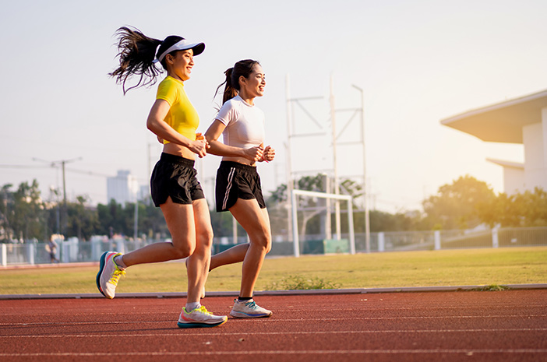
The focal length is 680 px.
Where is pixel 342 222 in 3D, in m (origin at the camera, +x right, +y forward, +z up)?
(7.11, 70.38, -4.26)

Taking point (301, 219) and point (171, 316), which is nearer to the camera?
point (171, 316)

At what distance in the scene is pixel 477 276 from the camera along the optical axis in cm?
1225

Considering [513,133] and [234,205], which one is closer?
[234,205]

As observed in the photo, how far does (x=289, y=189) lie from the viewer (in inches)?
2211

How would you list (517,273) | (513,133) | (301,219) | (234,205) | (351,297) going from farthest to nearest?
(513,133), (301,219), (517,273), (351,297), (234,205)

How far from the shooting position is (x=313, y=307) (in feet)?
22.8

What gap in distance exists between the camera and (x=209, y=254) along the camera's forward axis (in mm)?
5461

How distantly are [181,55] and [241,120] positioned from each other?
0.74 metres

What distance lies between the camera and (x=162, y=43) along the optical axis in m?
5.57

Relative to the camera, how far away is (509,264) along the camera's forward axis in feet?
56.4

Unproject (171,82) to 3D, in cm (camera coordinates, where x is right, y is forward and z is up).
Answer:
(-80, 536, 78)

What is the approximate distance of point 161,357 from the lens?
160 inches

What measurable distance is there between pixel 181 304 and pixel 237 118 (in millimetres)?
3063

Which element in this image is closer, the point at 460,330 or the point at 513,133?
the point at 460,330

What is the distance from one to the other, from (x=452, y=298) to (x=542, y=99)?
5548cm

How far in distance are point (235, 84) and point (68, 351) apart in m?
2.72

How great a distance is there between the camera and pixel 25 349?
4.56 metres

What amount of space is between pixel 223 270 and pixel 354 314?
14.4 meters

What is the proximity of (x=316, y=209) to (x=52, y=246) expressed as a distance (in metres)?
18.7

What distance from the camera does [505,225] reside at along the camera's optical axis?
5753 centimetres

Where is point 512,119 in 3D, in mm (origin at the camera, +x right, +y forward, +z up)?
(22892, 65438, 5900)

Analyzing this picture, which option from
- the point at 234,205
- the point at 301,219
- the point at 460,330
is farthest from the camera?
the point at 301,219
